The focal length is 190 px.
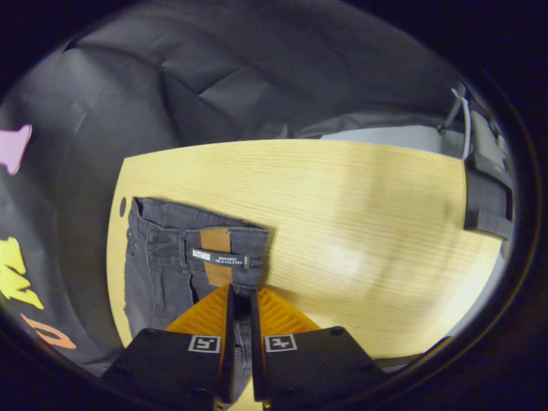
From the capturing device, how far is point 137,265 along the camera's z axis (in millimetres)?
216

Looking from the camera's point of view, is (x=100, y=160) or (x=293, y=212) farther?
(x=100, y=160)

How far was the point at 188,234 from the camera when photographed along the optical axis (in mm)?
162

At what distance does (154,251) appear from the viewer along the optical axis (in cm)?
17.2

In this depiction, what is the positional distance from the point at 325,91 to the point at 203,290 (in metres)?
0.827

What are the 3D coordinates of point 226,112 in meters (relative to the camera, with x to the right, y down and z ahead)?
(-0.197, -0.488, 0.717)

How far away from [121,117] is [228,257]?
2.024 ft

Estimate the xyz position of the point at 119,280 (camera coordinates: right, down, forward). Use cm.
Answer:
(-40.2, 23.2, 31.6)

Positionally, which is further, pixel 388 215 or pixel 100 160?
pixel 100 160

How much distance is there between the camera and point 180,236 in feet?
0.542

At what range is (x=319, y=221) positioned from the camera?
0.434 ft

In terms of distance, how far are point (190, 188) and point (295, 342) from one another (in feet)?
0.667

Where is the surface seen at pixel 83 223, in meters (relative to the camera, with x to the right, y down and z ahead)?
(-0.565, 0.058, 0.320)

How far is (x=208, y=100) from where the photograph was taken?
2.105 feet

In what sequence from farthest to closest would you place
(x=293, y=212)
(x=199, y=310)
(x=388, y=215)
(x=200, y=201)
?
1. (x=200, y=201)
2. (x=293, y=212)
3. (x=388, y=215)
4. (x=199, y=310)

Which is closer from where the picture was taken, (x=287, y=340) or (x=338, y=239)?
(x=287, y=340)

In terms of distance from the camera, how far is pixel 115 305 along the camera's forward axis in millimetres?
342

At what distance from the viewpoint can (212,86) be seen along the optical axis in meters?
0.579

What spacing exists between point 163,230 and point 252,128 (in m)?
0.804

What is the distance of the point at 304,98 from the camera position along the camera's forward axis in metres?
0.659

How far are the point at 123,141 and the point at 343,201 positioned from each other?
63.4 centimetres

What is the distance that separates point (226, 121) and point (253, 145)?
744 millimetres

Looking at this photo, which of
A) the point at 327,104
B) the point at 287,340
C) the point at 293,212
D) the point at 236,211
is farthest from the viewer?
the point at 327,104
